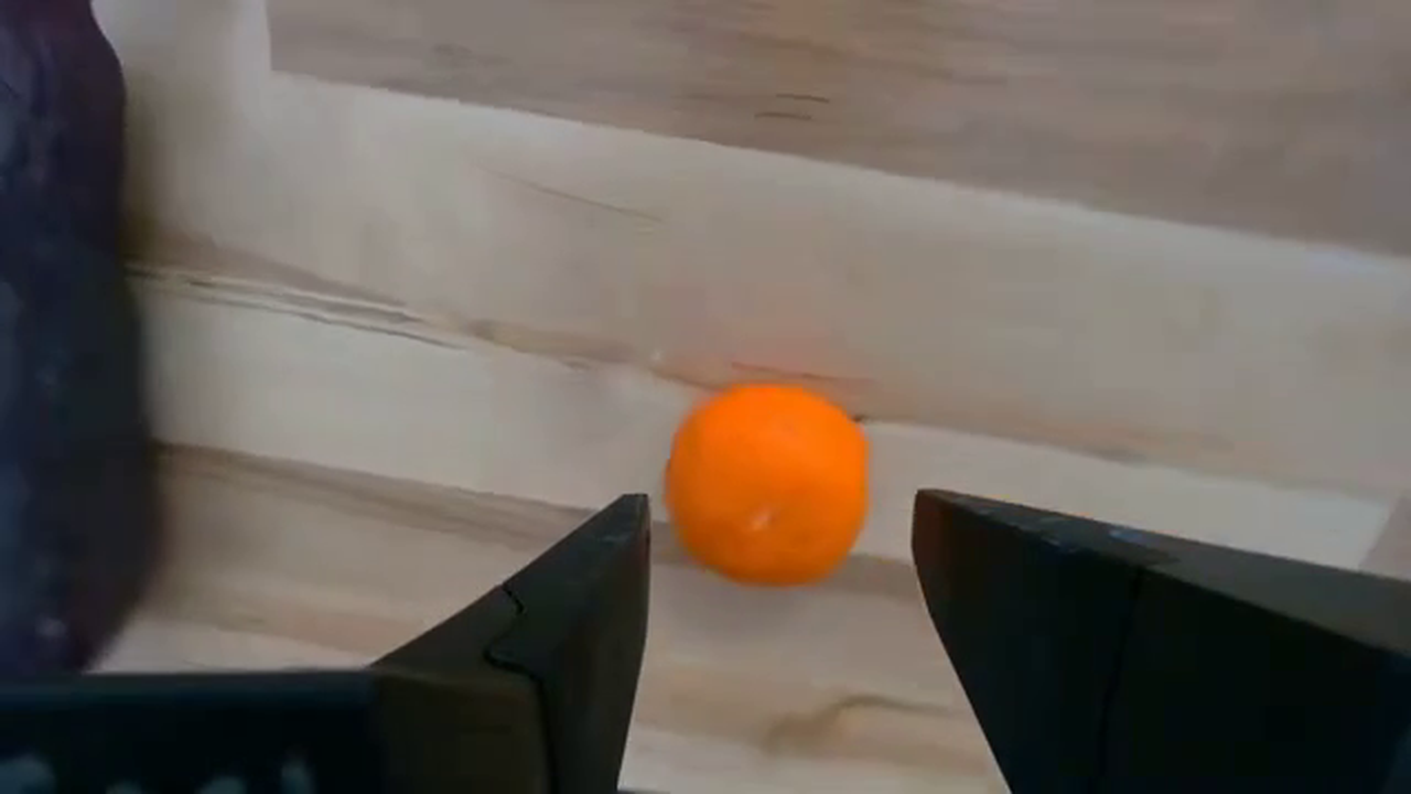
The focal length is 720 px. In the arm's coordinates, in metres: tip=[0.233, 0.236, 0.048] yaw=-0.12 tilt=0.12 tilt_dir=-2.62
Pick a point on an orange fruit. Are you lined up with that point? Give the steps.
Orange fruit: at (768, 479)
Where the gripper would land: (790, 399)
Offset right in the image ≈ -0.003 m
Offset up in the image ≈ -0.014 m
Image right, in the arm's axes = (cos(yaw), sin(yaw)) = (cos(-0.12), sin(-0.12)) = (0.993, -0.120)
Image up, in the arm's axes = (-sin(yaw), cos(yaw)) = (0.120, 0.993)
Move = offset right * image right + offset up * image up = -0.003 * (0.993, -0.120) + (-0.014) * (0.120, 0.993) = (-0.005, -0.014) m
Goal = tip + move = (0.233, 0.236) + (-0.005, -0.014) = (0.228, 0.222) m
Length of the move = sqrt((-0.005)^2 + (-0.014)^2) = 0.015 m
Lined up (within 0.02 m)? 0.015 < 0.02, so yes
